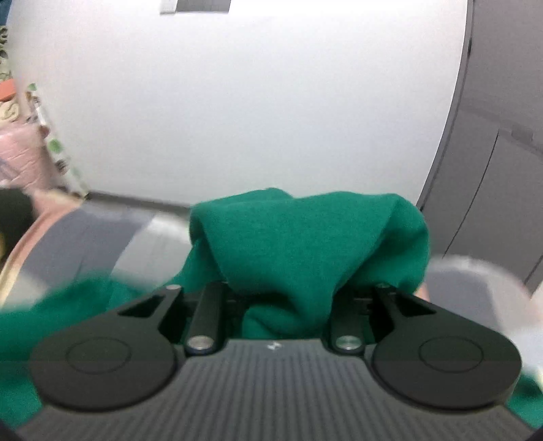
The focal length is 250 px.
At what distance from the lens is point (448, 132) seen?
1.147m

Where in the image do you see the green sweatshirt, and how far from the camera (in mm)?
[305, 237], 83 mm

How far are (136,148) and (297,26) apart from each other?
1.030 m

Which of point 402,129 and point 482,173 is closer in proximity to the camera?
point 482,173

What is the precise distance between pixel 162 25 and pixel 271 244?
1.362 metres

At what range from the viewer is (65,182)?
1.161m

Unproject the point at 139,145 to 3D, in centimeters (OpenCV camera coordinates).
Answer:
(-72.9, -36.9, 117.2)

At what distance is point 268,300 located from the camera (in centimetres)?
8.6

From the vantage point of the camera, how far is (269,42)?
0.980m

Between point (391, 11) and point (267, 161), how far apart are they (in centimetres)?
108.2

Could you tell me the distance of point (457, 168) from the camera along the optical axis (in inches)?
42.28

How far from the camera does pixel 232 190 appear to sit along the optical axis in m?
1.314

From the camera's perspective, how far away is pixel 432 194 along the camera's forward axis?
126.1 cm

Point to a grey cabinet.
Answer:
[492,170]

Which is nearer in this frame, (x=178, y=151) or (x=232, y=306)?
(x=232, y=306)

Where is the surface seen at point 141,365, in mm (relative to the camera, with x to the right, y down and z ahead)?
(-31, 34, 44)

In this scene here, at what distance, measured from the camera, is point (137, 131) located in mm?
1138

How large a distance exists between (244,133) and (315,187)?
1.533 feet
